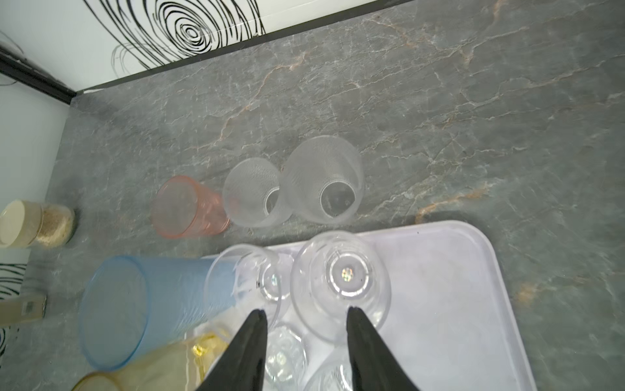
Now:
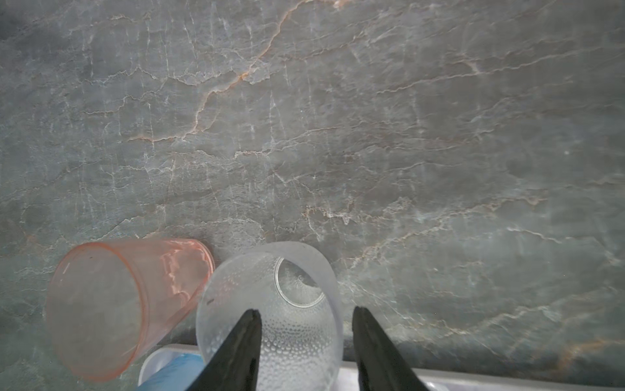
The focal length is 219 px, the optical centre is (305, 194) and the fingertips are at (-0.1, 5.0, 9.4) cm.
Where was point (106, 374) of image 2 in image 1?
[171, 234]
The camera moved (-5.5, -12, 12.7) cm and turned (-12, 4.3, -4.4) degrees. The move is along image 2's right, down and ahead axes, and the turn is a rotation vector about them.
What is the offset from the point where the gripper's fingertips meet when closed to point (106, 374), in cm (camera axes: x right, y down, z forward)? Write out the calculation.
In image 1: (171, 234)
Lens distortion: small
Without the rotation = (171, 234) rotated by (12, -4.3, 4.4) degrees = (148, 177)
Shift in y = 177 − 374 = -197 px
Pixels from centre = 177 − 194 = -17 px
Depth = (focal length × move down − pixels from centre × move ahead) ÷ shift = (219 × (-12) − (-17) × 12.7) ÷ (-197) = (-2628 − (-215.9)) ÷ (-197) = -2412.1 ÷ (-197) = 12.2 cm
Right of the camera ≈ -11.1 cm
Down from the camera ≈ 9.5 cm
Offset = (right, down, depth) − fingertips = (-11.1, 9.5, 12.2) − (-0.1, 5.0, 9.4) = (-11.0, 4.5, 2.8) cm
Would closing now pinch that exact spot? no
